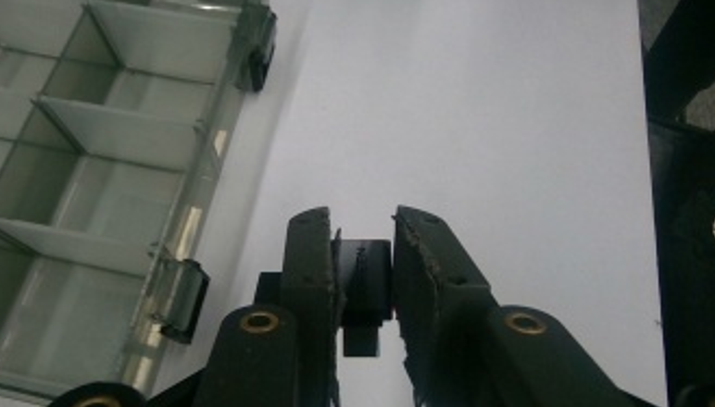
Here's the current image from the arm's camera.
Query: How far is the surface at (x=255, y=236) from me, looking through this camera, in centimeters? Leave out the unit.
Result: 19.8
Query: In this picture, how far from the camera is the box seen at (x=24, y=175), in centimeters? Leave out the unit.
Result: 16.6
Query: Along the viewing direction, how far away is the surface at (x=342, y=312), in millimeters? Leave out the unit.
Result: 87
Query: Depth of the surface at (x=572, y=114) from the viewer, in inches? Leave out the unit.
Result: 9.4
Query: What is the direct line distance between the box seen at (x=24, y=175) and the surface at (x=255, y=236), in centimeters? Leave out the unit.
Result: 9.0
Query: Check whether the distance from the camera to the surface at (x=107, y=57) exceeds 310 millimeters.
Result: No.
